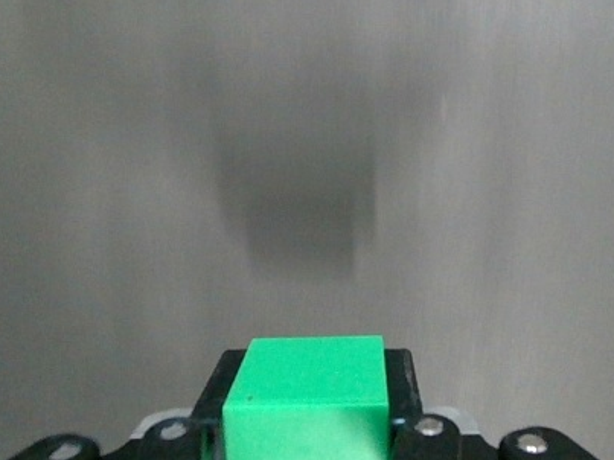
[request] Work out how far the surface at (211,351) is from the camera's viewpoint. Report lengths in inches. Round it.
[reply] Approximately 9 inches.
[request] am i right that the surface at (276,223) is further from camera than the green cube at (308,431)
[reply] Yes
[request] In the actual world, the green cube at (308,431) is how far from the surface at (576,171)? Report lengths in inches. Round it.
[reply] Straight line: 5 inches.
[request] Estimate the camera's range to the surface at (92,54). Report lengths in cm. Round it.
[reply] Depth: 20 centimetres.
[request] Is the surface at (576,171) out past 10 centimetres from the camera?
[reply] Yes
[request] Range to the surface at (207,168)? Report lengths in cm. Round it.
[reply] Its depth is about 20 centimetres.
